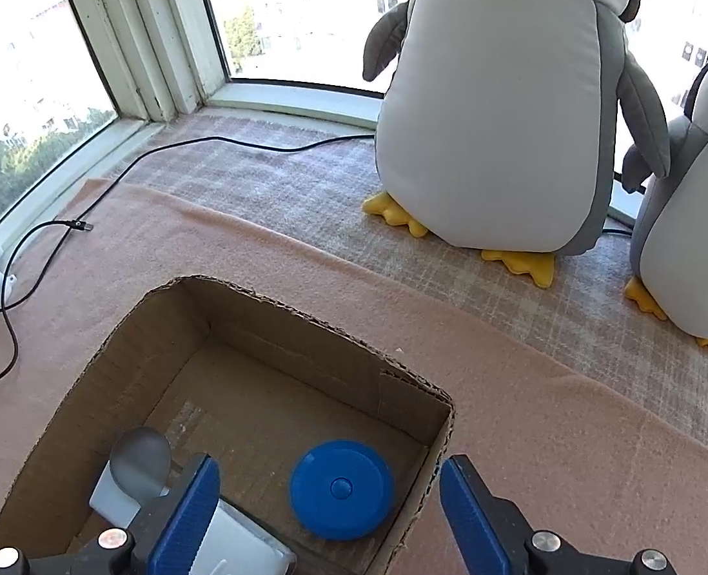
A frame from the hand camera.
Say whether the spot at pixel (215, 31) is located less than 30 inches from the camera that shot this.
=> Yes
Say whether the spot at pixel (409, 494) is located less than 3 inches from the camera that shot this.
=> No
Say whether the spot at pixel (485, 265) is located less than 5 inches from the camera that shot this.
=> No
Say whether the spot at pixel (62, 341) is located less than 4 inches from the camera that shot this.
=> No
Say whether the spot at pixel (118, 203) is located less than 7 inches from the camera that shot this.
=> No
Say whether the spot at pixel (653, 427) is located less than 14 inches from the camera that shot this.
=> Yes
